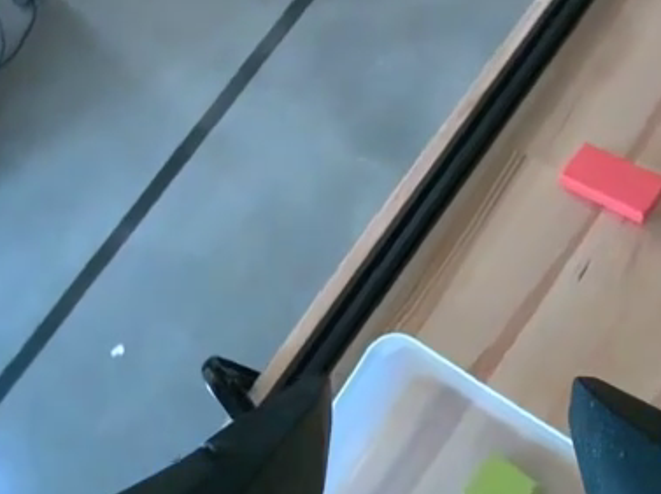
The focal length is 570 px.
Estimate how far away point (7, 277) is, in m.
1.82
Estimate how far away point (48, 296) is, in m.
1.74
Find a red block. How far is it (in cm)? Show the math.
Position in the image: (605, 179)
Edges: (569, 162), (656, 202)
Apparent size = sqrt((656 - 569)^2 + (202 - 162)^2) = 96 px
True size ≈ 6.2 cm
Distance from the camera = focal length * true size / apparent size = 570 * 6.2 / 96 = 36.8 cm
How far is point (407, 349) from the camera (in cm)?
33.2
